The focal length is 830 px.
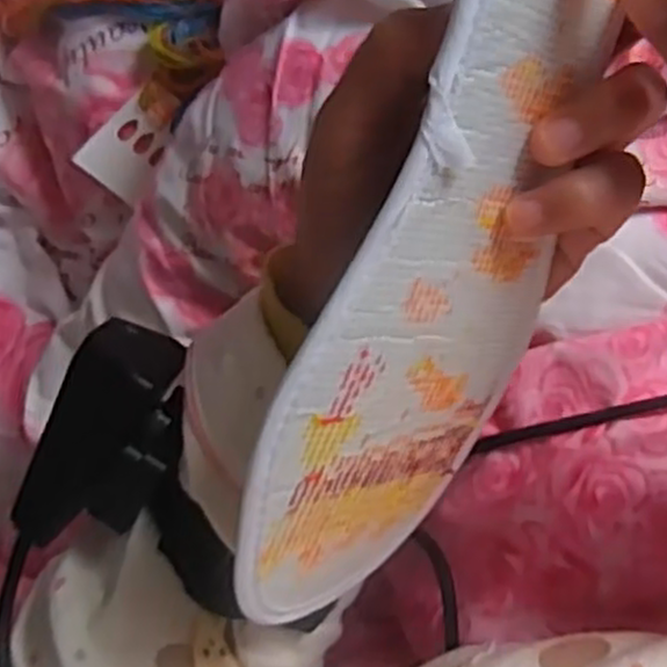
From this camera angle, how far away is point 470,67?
0.18 metres

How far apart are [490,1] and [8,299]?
467mm

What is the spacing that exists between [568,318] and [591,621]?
0.11 meters

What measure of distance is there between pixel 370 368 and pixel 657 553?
0.523 ft

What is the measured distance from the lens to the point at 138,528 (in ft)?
0.98

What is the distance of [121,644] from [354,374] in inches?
5.50

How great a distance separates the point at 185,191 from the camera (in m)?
0.37

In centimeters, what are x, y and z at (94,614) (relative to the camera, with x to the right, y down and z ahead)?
(-7.4, 8.7, 30.9)

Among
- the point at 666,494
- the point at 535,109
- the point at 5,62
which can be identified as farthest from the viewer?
the point at 5,62

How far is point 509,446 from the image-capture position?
1.110ft

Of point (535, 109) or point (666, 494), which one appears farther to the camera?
point (666, 494)

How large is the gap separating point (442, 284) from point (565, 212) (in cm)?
3.7

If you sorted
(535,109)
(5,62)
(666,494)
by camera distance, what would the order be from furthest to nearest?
1. (5,62)
2. (666,494)
3. (535,109)

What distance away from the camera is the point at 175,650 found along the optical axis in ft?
0.98

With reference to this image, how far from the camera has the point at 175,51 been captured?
460 millimetres

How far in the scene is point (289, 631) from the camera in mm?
300

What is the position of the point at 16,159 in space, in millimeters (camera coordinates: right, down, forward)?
(-194, -112, 548)

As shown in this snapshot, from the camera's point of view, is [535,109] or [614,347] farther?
[614,347]

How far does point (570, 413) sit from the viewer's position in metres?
0.34

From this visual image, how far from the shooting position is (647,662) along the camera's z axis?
244 mm

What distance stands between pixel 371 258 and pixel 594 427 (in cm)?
17.2

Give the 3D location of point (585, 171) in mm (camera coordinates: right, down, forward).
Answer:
(65, -41, 203)
